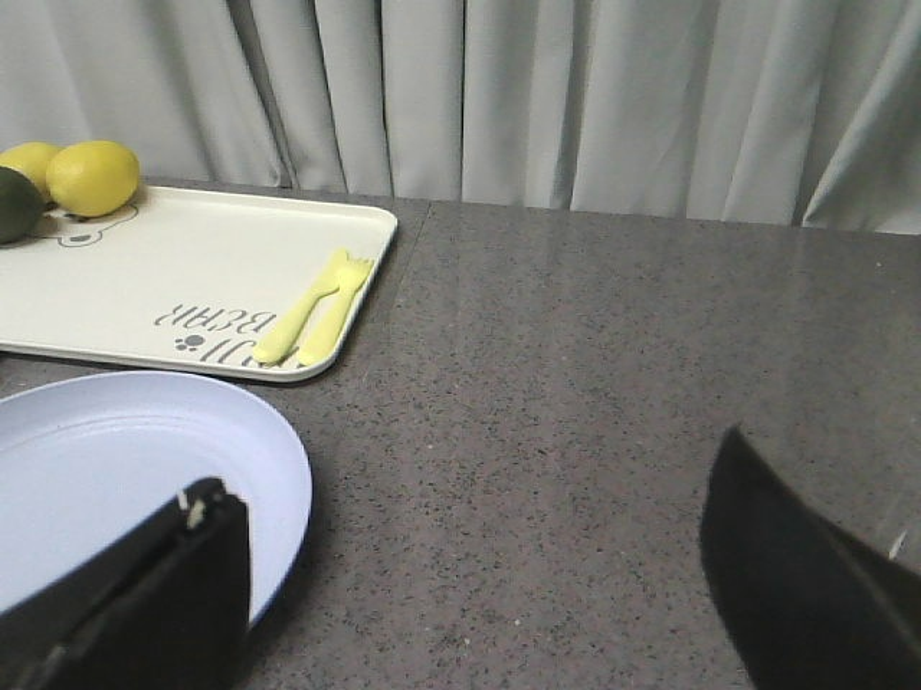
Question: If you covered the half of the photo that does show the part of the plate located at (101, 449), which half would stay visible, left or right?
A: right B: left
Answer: A

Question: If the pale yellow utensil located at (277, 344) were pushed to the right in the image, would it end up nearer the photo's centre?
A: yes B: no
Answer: A

